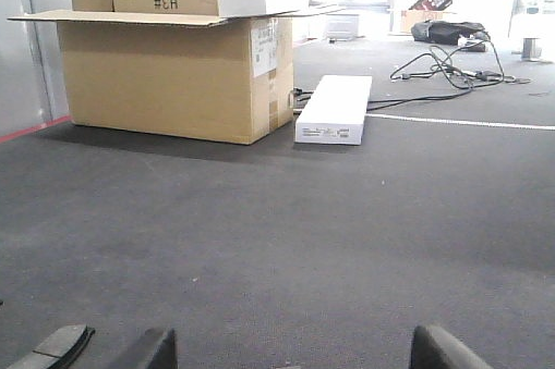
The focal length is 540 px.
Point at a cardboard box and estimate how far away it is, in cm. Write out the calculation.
Pixel: (182, 75)
Edge pixels: (65, 73), (292, 81)
Size in the image = sqrt((292 - 65)**2 + (81 - 73)**2) = 227 px
True size ~ 50.9 cm
Distance from the camera = focal length * true size / size in the image = 540 * 50.9 / 227 = 121.1 cm
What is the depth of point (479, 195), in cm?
86.7
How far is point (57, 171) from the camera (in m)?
0.973
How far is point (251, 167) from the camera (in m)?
0.997
